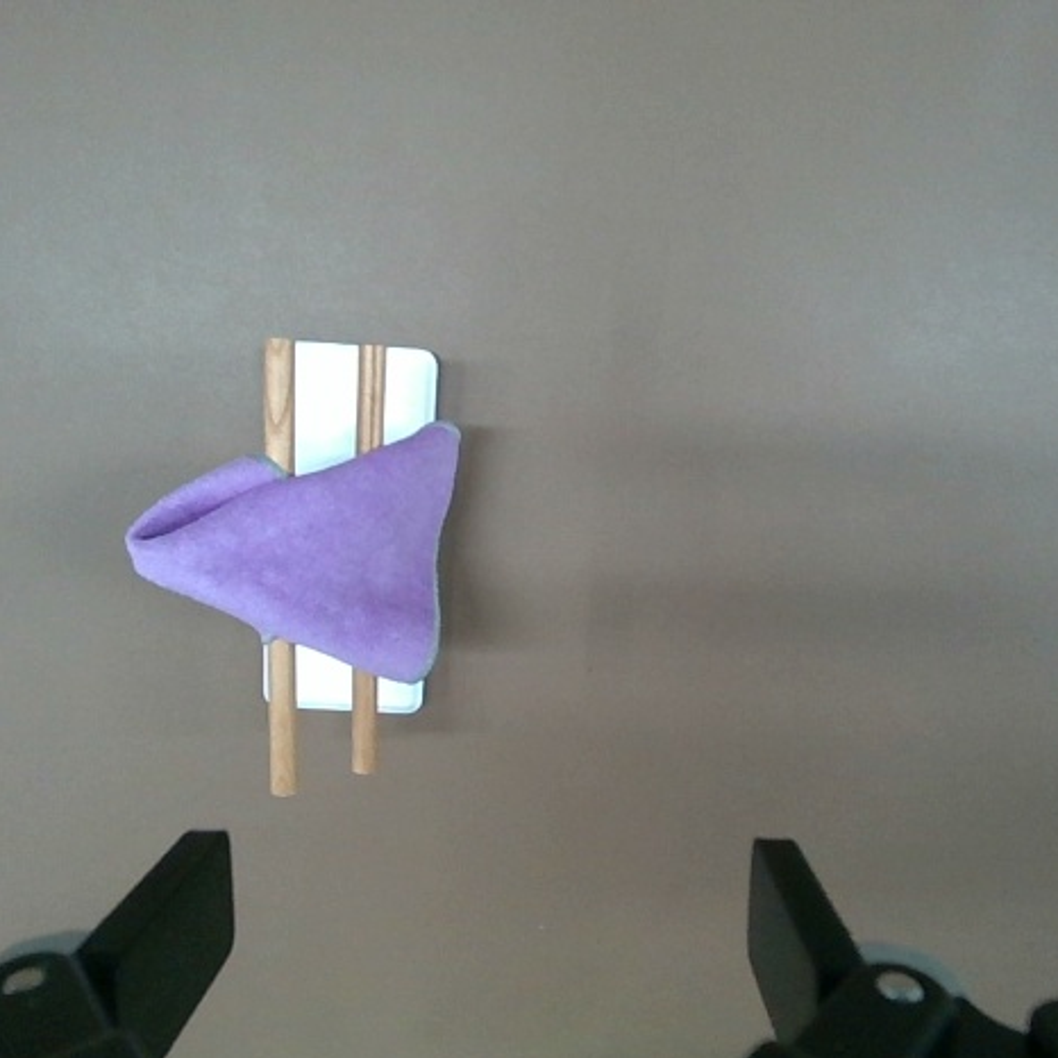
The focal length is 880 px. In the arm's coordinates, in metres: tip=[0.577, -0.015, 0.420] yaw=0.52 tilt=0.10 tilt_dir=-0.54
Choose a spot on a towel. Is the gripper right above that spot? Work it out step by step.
Towel: pixel (318, 557)
Going straight down, the gripper lands at: (503, 540)
Error right in the image ≈ -0.090 m
Error up in the image ≈ 0.016 m
Image right, in the arm's axes = (cos(yaw), sin(yaw)) = (cos(0.52), sin(0.52)) = (0.868, 0.497)
Image up, in the arm's axes = (-sin(yaw), cos(yaw)) = (-0.497, 0.868)
Move = error right * image right + error up * image up = -0.090 * (0.868, 0.497) + 0.016 * (-0.497, 0.868) = (-0.086, -0.031) m
Target = tip + move = (0.577, -0.015) + (-0.086, -0.031) = (0.491, -0.046) m
Length of the move = sqrt((-0.086)^2 + (-0.031)^2) = 0.091 m
Lined up (within 0.02 m)? 0.091 >= 0.02, so no
